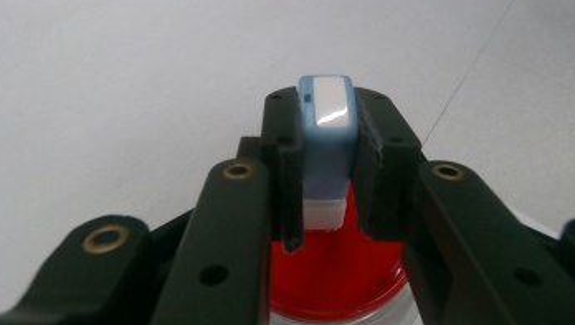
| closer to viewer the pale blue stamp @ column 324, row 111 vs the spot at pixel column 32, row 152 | the pale blue stamp @ column 324, row 111 |
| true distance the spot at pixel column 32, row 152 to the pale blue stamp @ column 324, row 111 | 13.7 centimetres |
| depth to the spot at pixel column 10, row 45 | 19.7 centimetres |
